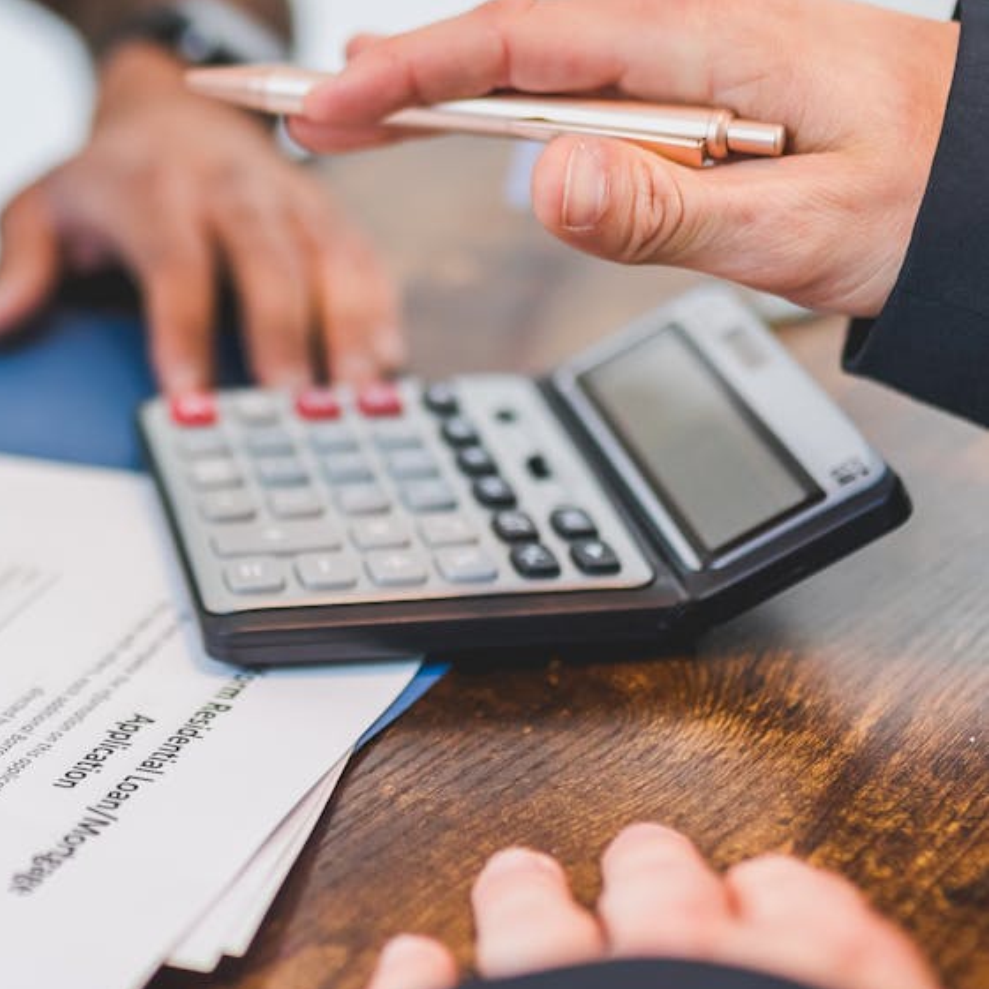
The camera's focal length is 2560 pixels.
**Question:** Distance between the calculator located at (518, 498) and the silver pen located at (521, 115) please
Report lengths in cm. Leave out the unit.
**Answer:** 8.7

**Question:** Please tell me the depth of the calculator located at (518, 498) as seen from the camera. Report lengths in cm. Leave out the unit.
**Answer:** 57.2

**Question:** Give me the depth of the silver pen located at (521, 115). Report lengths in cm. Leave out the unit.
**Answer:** 58.0

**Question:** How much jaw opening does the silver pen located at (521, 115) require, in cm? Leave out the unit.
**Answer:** 0.9

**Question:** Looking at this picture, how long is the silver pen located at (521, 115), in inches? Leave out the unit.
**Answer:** 5.3

